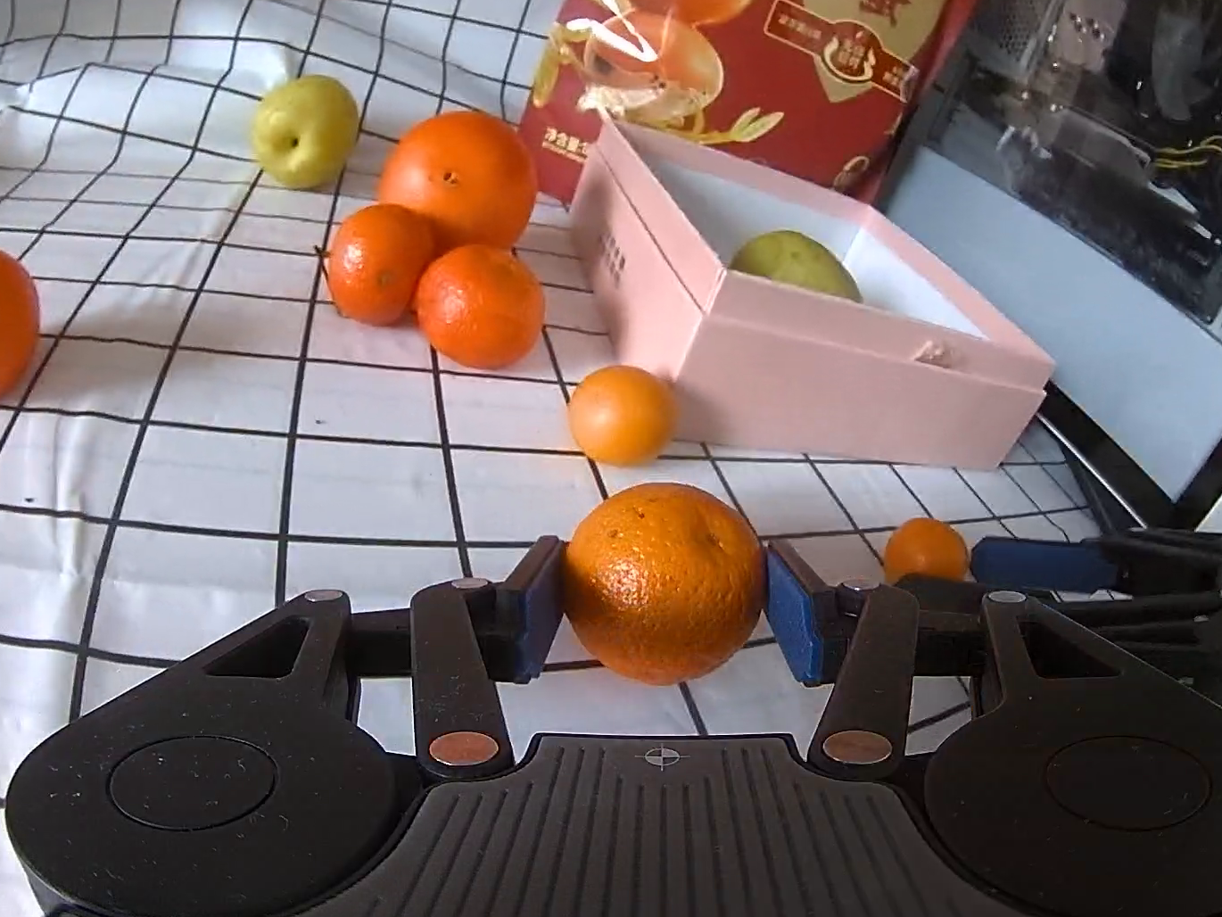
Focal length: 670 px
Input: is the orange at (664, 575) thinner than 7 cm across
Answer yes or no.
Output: Yes.
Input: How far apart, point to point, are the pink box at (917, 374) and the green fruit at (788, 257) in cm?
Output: 9
